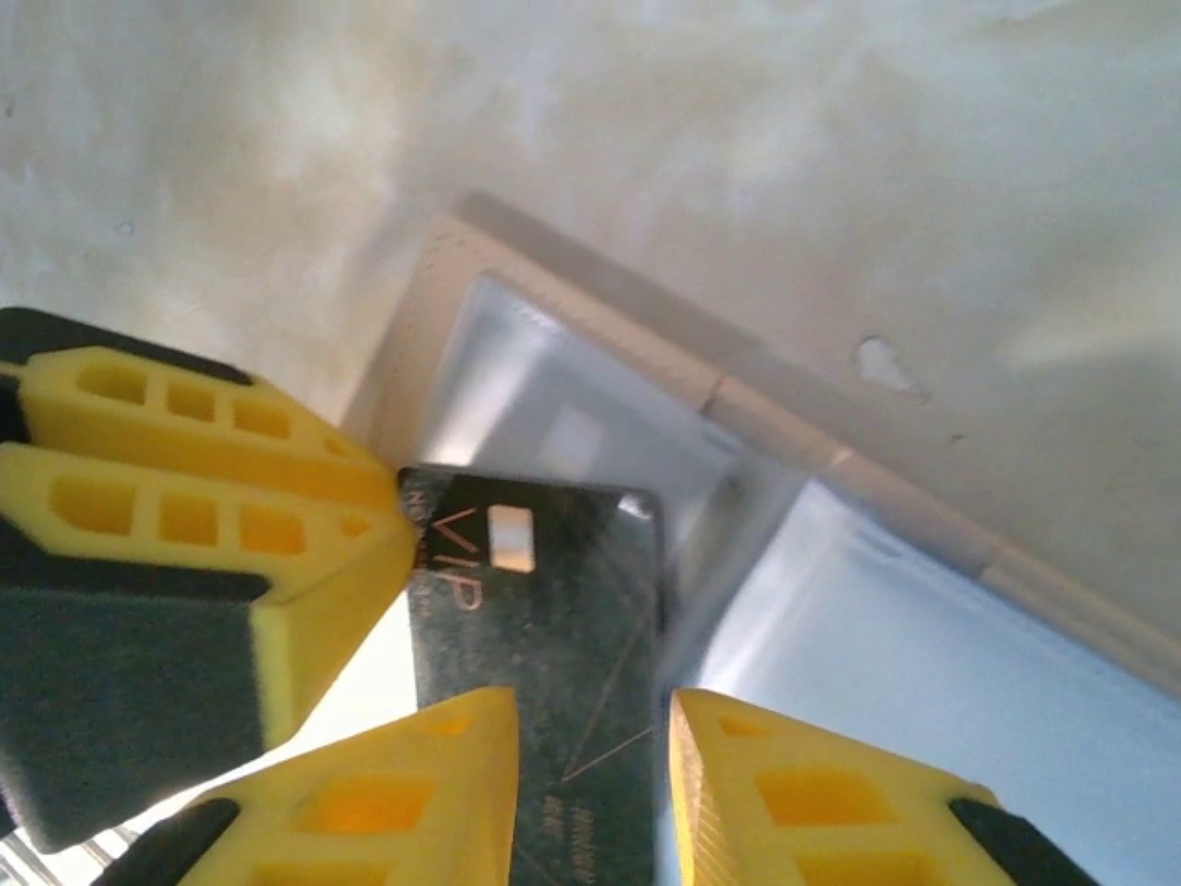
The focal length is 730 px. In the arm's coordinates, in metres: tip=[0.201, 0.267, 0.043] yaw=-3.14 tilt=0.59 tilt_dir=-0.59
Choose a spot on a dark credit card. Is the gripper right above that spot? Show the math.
Dark credit card: pixel (536, 586)
Where the gripper would land: (675, 650)
Gap right in the image ≈ -0.024 m
Gap up in the image ≈ 0.008 m
Image right, in the arm's axes = (cos(yaw), sin(yaw)) = (cos(-3.14), sin(-3.14)) = (-1.000, -0.002)
Image up, in the arm's axes = (-sin(yaw), cos(yaw)) = (0.002, -1.000)
Move = gap right × image right + gap up × image up = -0.024 × (-1.000, -0.002) + 0.008 × (0.002, -1.000) = (0.024, -0.008) m
New position = tip + move = (0.201, 0.267) + (0.024, -0.008) = (0.225, 0.259) m
Length of the move = √(0.024² + (-0.008)²) = 0.025 m
Lined up (within 0.02 m)? 0.025 ≥ 0.02, so no
